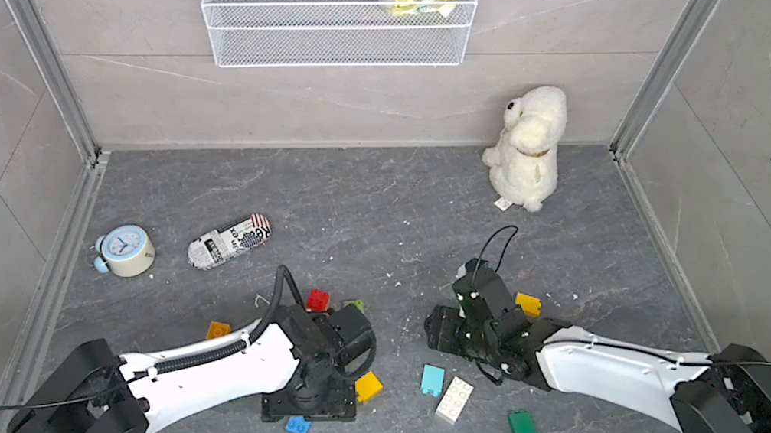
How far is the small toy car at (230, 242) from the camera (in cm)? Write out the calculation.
Opposite edges: (188, 259), (272, 224)
Actual span ≈ 16.5 cm
Span in pixels = √((272 − 188)² + (259 − 224)²) = 91 px
Focal length ≈ 560 px
Distance from the camera = focal length × actual span / span in pixels = 560 × 16.5 / 91 = 101.5 cm
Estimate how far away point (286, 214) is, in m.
1.119
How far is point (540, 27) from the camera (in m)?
1.044
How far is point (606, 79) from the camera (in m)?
1.140
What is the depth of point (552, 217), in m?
1.112
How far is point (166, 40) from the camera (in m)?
1.064
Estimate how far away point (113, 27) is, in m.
1.047
